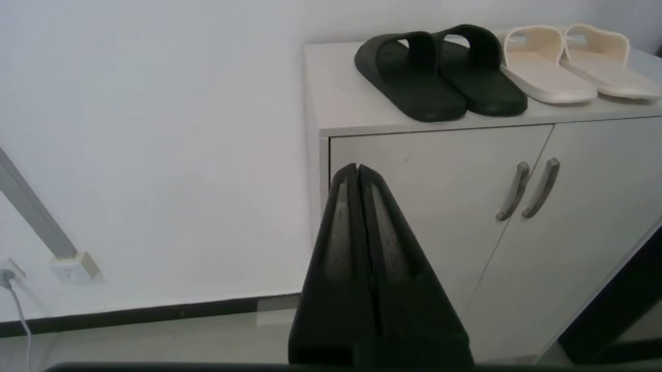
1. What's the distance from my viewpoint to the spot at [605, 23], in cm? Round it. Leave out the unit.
56
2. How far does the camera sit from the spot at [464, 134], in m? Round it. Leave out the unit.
0.32
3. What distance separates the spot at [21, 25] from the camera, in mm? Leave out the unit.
448
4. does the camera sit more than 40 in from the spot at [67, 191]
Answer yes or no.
no
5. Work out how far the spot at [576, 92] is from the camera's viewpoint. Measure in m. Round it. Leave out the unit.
0.34
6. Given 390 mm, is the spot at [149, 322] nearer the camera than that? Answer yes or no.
no
